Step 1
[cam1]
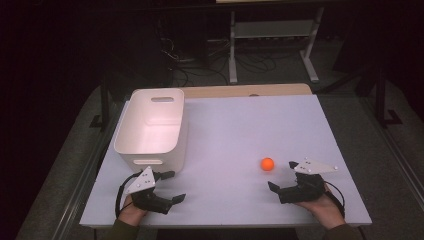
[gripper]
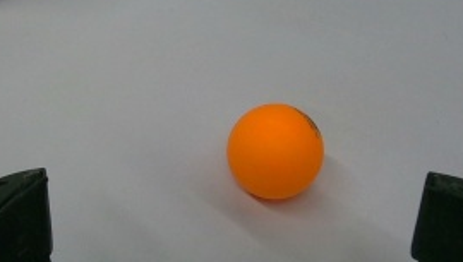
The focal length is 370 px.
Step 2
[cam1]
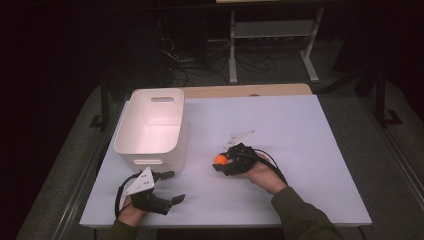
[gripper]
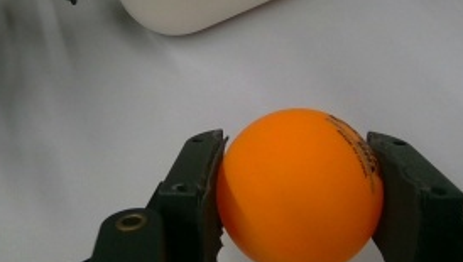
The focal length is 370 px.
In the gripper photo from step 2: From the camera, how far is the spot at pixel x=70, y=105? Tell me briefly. Roughly 20.4 cm.
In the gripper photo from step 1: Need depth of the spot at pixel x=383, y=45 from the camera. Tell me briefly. Somewhere near 24.9 cm.
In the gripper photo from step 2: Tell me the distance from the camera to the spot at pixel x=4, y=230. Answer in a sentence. I'd say 17.1 cm.
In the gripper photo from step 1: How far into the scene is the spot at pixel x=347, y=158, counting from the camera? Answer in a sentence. The depth is 18.3 cm.
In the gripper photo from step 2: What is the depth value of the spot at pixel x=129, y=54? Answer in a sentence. The spot at pixel x=129, y=54 sits about 21.6 cm away.
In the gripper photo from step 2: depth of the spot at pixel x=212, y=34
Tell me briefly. Roughly 21.3 cm from the viewpoint.
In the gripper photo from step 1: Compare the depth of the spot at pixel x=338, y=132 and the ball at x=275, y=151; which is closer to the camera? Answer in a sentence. The ball at x=275, y=151 is the nearer one.
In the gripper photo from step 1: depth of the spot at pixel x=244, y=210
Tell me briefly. 16.1 cm or so.
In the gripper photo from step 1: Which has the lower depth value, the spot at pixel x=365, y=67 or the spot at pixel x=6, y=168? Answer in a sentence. The spot at pixel x=6, y=168 is closer.
